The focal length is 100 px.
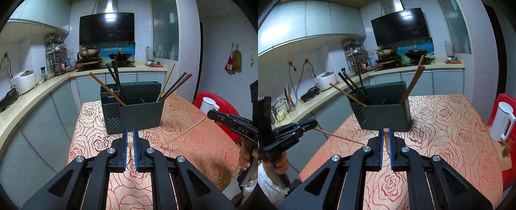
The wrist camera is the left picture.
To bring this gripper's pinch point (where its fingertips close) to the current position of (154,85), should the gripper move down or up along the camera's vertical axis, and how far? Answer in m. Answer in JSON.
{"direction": "up", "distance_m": 0.112}

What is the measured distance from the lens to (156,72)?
3.745 feet

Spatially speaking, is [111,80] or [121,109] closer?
[121,109]

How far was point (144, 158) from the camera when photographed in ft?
0.24

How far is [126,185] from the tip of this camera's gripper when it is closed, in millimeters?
168

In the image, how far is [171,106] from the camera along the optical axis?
0.52 m

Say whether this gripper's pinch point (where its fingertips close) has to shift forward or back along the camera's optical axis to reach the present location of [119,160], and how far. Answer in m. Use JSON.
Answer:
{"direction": "back", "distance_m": 0.059}

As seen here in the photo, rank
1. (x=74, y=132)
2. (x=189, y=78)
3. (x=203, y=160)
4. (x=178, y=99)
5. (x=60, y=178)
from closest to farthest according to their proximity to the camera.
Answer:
1. (x=60, y=178)
2. (x=203, y=160)
3. (x=74, y=132)
4. (x=178, y=99)
5. (x=189, y=78)

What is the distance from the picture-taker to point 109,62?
1409 millimetres

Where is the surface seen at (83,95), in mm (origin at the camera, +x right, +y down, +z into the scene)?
(-567, -144, 1143)

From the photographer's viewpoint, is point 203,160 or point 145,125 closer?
point 203,160

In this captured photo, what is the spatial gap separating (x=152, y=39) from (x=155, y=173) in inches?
71.95

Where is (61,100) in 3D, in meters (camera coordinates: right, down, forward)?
(-0.657, -0.072, 0.813)

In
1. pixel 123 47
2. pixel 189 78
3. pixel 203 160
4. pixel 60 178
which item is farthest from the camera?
pixel 123 47

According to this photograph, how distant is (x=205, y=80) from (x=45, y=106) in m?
2.74

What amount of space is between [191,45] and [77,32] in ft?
5.42

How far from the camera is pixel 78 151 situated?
0.27 m

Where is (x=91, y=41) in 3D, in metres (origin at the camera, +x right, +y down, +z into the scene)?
(-0.560, -0.982, 1.172)

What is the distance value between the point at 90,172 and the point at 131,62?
1670 millimetres

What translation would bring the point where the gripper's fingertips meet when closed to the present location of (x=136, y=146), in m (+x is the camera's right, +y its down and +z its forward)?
(0.008, 0.002, -0.043)

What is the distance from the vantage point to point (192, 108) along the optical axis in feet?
1.65

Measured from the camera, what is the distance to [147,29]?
1277 millimetres

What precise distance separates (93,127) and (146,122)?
0.695 ft

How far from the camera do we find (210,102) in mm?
615

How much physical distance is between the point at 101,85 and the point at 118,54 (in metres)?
1.05

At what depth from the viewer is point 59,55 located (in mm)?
1050

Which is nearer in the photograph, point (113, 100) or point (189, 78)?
point (113, 100)
